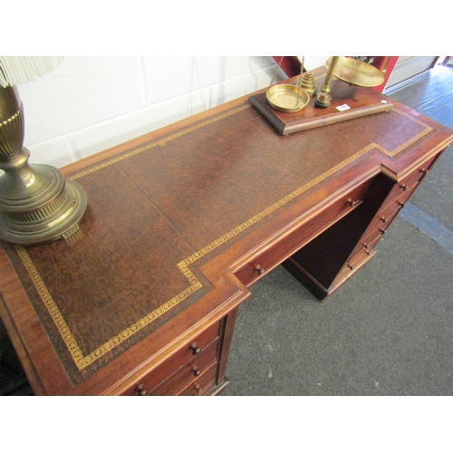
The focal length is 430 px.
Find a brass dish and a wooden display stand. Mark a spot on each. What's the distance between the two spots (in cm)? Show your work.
Brass dish: pixel (357, 72), depth ≈ 136.5 cm
Wooden display stand: pixel (329, 115), depth ≈ 125.4 cm
Difference in the image plane ≈ 20.2 cm
Depth difference = 136.5 - 125.4 = 11.1 cm
Straight-line distance = sqrt(difference in the image plane^2 + depth difference^2) = sqrt(20.2^2 + 11.1^2) = 23.0 cm
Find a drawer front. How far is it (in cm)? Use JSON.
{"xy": [300, 236], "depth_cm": 110.7}
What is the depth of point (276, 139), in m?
1.205
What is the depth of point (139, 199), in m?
1.034
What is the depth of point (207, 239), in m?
0.970
